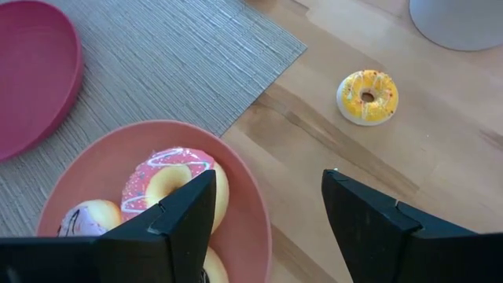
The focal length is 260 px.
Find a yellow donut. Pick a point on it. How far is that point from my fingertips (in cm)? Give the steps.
Where the fingertips would meet: pixel (275, 185), depth ≈ 10.9 cm
Yellow donut: pixel (369, 85), depth ≈ 21.6 cm
Ahead = object depth - fingertip depth = 21.6 - 10.9 = 10.7 cm
Right of the fingertips ≈ 9.0 cm
Down from the fingertips ≈ -6.6 cm
Distance = √(ahead² + right² + down²) = √(10.7² + 9.0² + (-6.6)²) = 15.5 cm
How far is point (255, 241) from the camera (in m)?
0.193
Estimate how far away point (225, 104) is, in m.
0.249
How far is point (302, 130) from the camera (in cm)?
23.1
